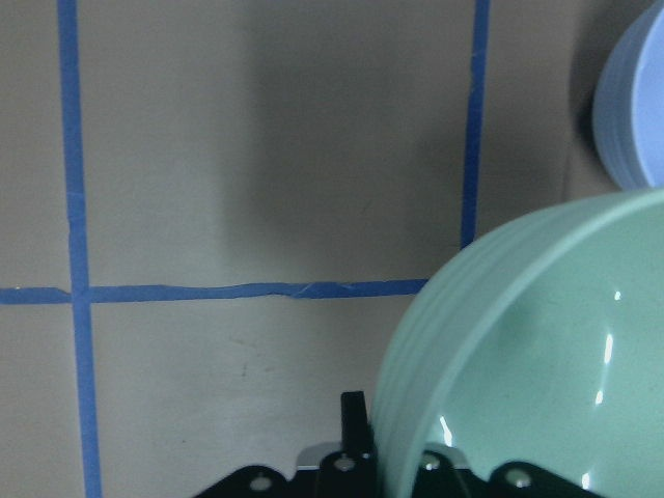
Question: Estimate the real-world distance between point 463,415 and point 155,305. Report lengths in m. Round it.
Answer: About 0.20 m.

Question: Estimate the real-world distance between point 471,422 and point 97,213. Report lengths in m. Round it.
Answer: About 0.23 m.

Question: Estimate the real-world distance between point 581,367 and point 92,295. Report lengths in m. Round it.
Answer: About 0.26 m.

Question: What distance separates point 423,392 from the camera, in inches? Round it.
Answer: About 4 in.

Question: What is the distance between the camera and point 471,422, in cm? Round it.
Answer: About 18 cm.

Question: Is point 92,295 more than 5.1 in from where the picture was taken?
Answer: Yes.

